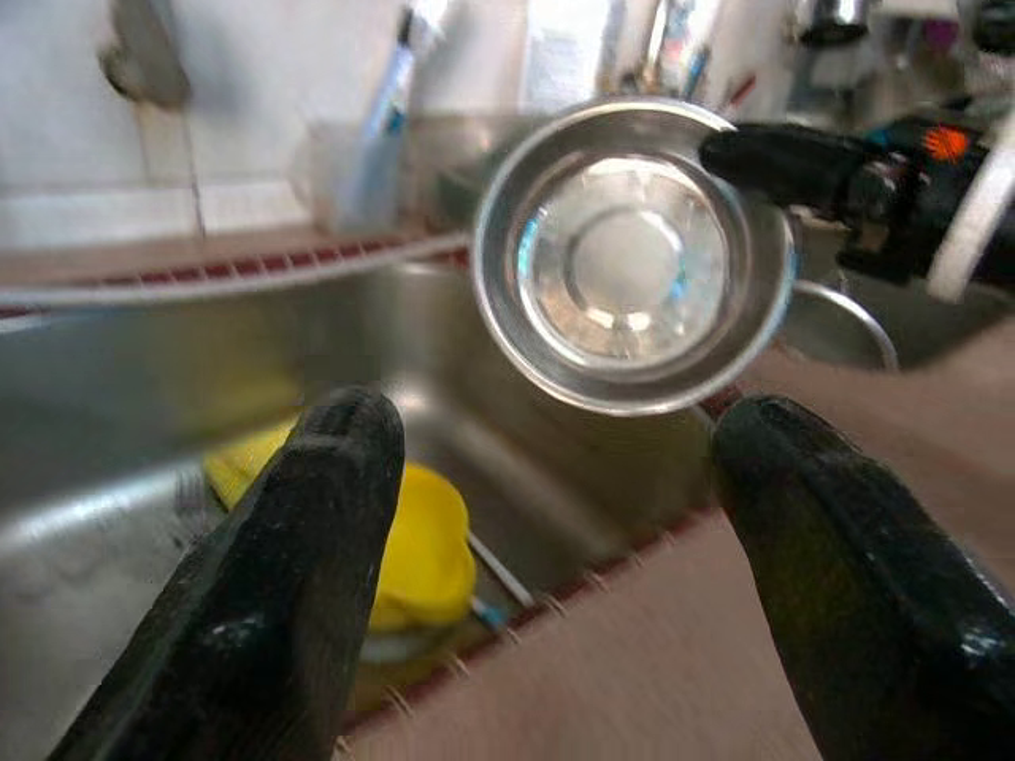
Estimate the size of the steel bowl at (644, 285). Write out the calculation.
Real span: about 14.4 cm
Endpoints: (549, 124), (708, 394)
Span in the image = sqrt((708 - 549)^2 + (394 - 124)^2) = 313 px
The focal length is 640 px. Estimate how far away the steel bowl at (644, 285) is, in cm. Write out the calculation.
Depth = focal length * real span / span in the image = 640 * 14.4 / 313 = 29.4 cm
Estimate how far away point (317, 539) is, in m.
0.06
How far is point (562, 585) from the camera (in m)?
0.23
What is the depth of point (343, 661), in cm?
7.4
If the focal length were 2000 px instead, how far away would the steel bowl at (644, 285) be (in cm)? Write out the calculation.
Depth = focal length * real span / span in the image = 2000 * 14.4 / 313 = 92.0 cm
